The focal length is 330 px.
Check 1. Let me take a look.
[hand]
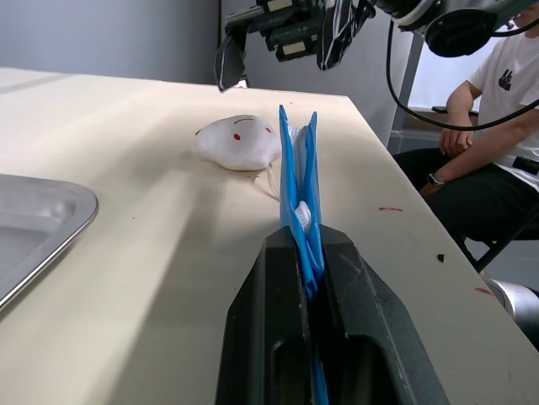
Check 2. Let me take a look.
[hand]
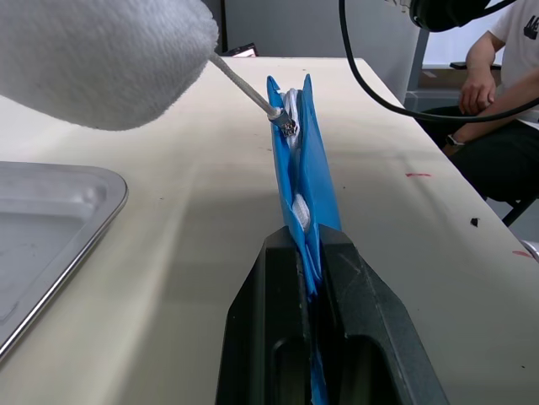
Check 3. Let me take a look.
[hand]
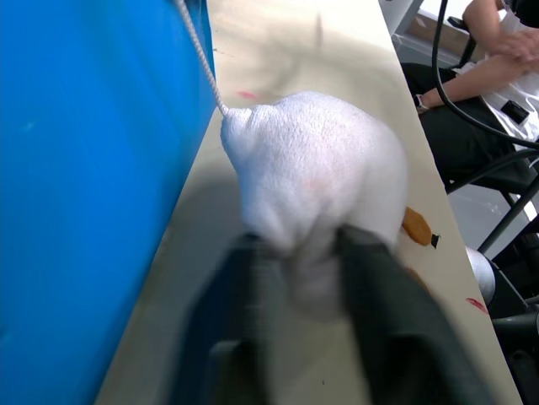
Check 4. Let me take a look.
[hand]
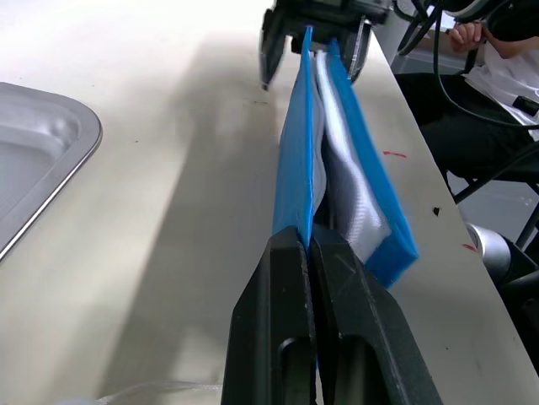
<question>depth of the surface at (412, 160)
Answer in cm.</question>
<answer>27.2 centimeters</answer>
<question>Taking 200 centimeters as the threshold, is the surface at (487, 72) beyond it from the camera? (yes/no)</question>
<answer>No</answer>
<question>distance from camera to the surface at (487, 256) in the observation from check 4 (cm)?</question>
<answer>35.9 centimeters</answer>
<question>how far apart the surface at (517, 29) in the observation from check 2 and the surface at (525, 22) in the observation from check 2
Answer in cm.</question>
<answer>2.8 centimeters</answer>
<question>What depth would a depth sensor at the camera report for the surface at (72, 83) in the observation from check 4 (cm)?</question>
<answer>27.1 centimeters</answer>
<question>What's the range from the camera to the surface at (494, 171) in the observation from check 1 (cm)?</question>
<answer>97.3 centimeters</answer>
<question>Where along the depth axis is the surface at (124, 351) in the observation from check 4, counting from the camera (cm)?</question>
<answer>13.3 centimeters</answer>
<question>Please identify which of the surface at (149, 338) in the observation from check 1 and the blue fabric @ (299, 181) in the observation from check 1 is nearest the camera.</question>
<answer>The blue fabric @ (299, 181) in the observation from check 1</answer>
